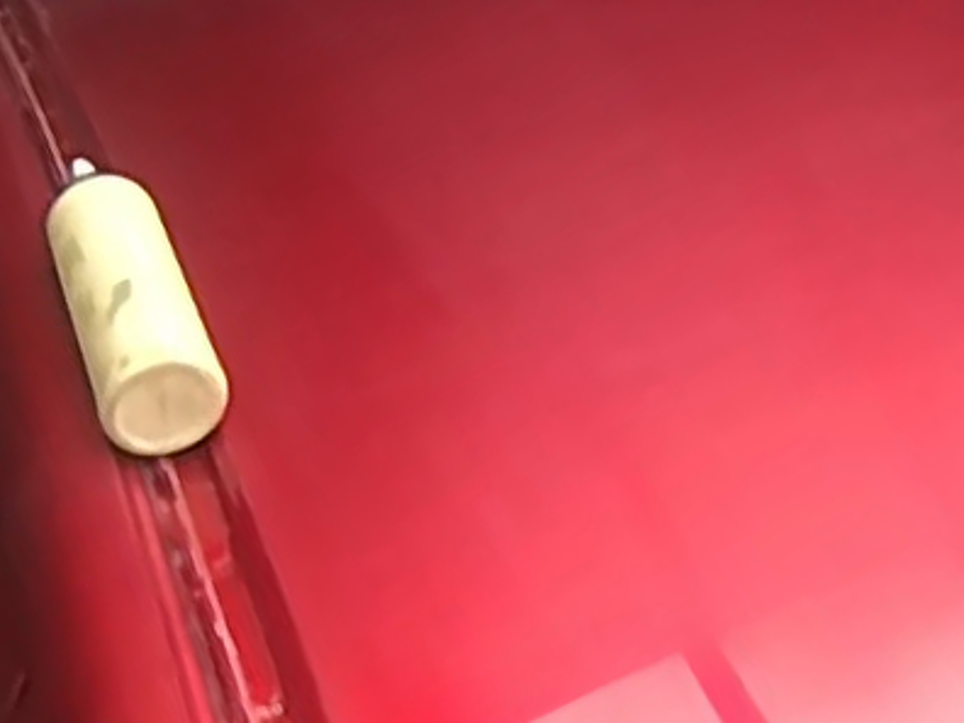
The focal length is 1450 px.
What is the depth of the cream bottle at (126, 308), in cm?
66.4
